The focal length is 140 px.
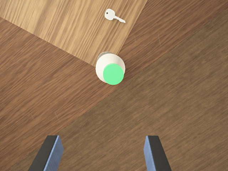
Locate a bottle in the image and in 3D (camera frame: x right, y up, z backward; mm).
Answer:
(111, 69), at (-4, 22, -197)

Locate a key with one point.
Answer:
[112,15]

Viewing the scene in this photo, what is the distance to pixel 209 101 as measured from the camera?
4.129ft

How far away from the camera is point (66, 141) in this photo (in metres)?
1.216

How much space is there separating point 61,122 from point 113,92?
76.2cm

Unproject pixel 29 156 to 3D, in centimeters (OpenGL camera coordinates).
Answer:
(-74.3, -61.9, -121.7)

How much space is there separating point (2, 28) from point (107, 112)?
37.78 inches

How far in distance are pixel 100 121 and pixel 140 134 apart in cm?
39.1

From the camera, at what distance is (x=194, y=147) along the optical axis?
138.3 cm

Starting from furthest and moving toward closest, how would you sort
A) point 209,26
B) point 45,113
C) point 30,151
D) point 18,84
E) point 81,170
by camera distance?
point 81,170 → point 209,26 → point 30,151 → point 45,113 → point 18,84

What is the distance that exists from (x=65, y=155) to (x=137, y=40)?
1.271 metres

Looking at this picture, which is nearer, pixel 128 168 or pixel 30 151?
pixel 30 151

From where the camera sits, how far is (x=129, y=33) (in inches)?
13.70

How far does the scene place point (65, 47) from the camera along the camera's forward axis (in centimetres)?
34.0

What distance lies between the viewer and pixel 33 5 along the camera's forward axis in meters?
0.309

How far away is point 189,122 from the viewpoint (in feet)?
4.257

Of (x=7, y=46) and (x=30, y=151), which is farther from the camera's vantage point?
(x=30, y=151)

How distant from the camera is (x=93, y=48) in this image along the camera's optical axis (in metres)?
0.347

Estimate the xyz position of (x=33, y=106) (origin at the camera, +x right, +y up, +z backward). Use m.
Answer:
(-0.215, -0.057, -0.373)
